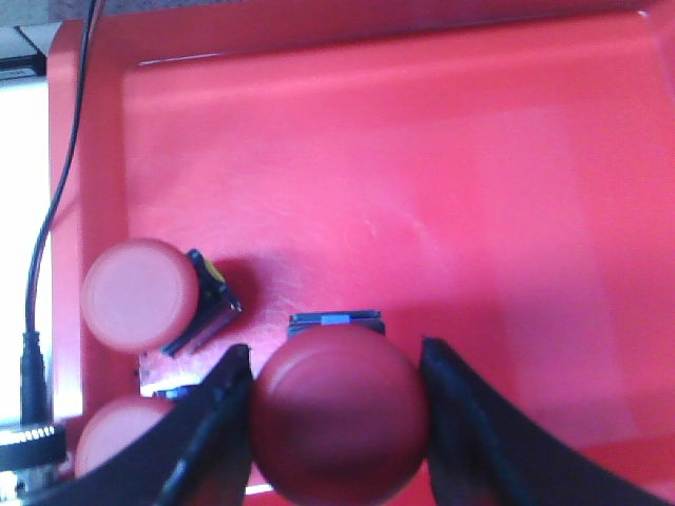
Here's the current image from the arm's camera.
Q: What is the distance between the spot at x=275, y=241 and the spot at x=404, y=484, measured point to point?
(A) 17.0 centimetres
(B) 8.5 centimetres
A: A
Q: Of the two, the spot at x=275, y=241 and the spot at x=532, y=460, which one is farther back?
(A) the spot at x=275, y=241
(B) the spot at x=532, y=460
A: A
Q: the spot at x=458, y=127 further than 20 centimetres from cam
(A) No
(B) Yes
A: B
Q: Is the spot at x=157, y=139 farther from the camera than the spot at x=404, y=484?
(A) Yes
(B) No
A: A
Q: Order the spot at x=466, y=441 and the spot at x=325, y=155 by distance to the camera: which is closest?
(A) the spot at x=325, y=155
(B) the spot at x=466, y=441
A: B
Q: How far is the spot at x=532, y=460 located from the spot at x=466, y=441?
(A) 1.3 centimetres
(B) 2.3 centimetres
A: A
Q: Any idea how far the spot at x=157, y=139 is from the spot at x=325, y=155?
(A) 8.6 centimetres
(B) 4.1 centimetres
A: A
